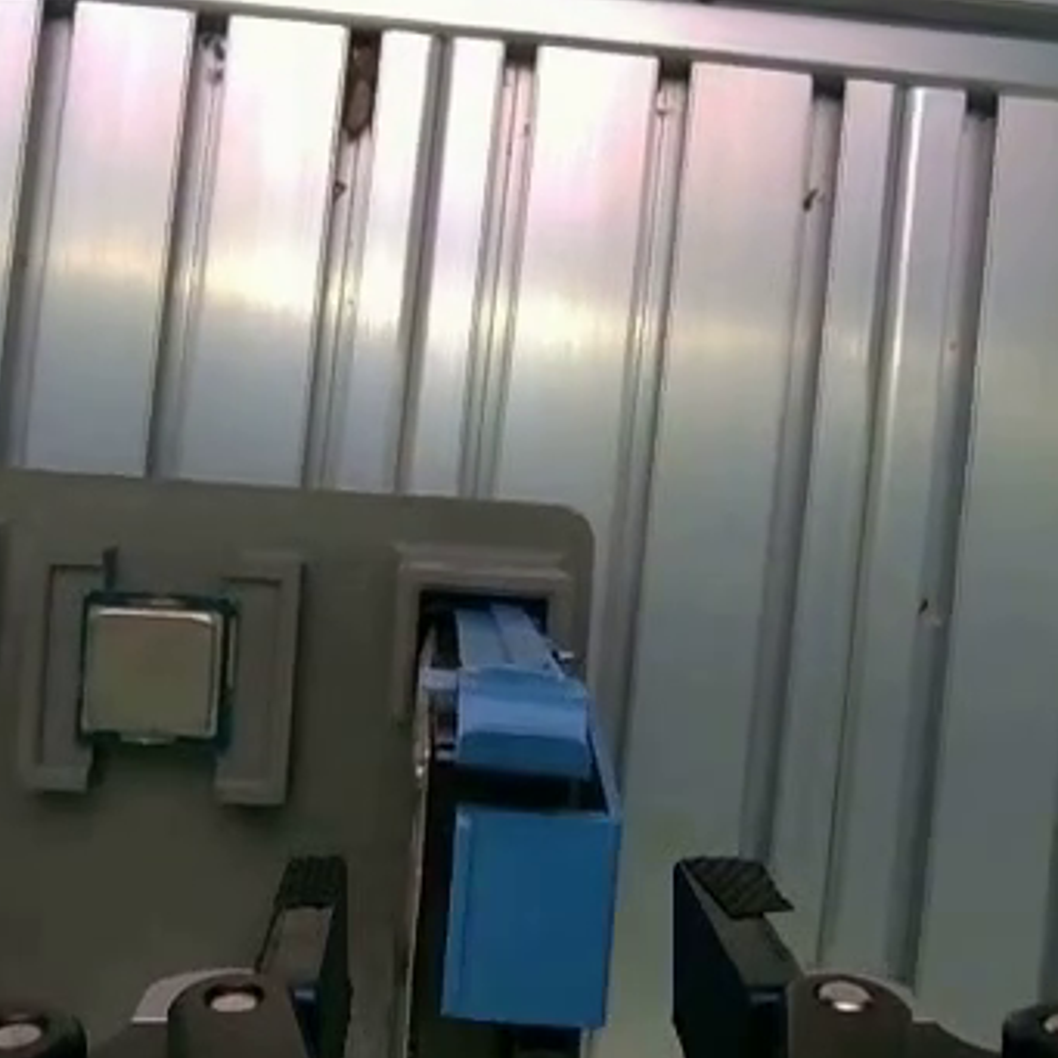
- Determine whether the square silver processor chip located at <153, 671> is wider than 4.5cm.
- No.
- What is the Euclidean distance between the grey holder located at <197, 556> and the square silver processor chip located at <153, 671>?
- The distance is about 3.0cm.
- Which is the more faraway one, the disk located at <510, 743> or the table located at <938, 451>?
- The table is further.
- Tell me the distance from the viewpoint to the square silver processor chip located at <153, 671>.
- I'd estimate 29.1cm.
